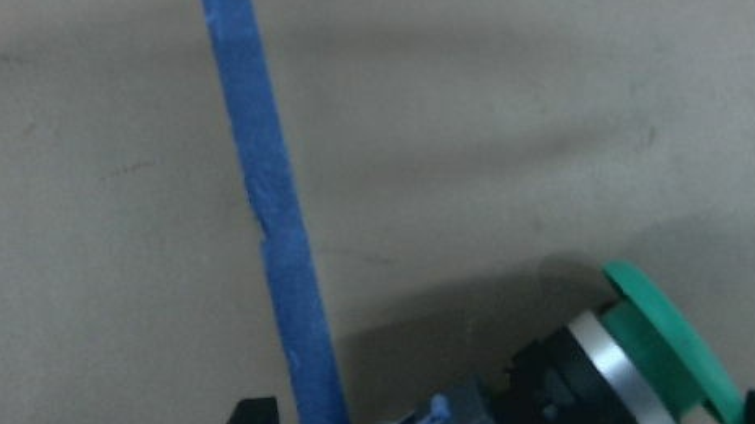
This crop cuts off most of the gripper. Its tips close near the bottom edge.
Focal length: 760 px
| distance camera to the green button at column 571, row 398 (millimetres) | 144 |
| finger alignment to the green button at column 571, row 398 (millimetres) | right: 12, up: 10 |
